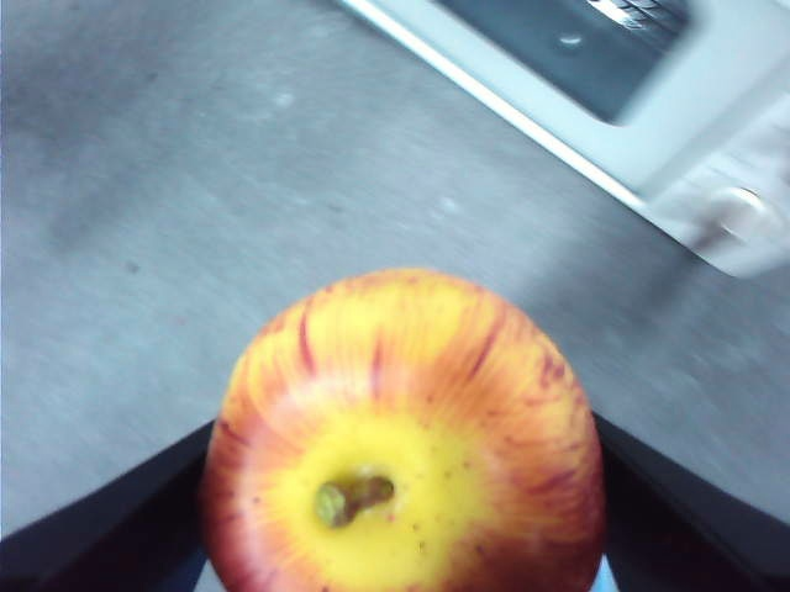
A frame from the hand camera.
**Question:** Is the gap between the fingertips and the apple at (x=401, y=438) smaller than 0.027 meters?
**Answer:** No

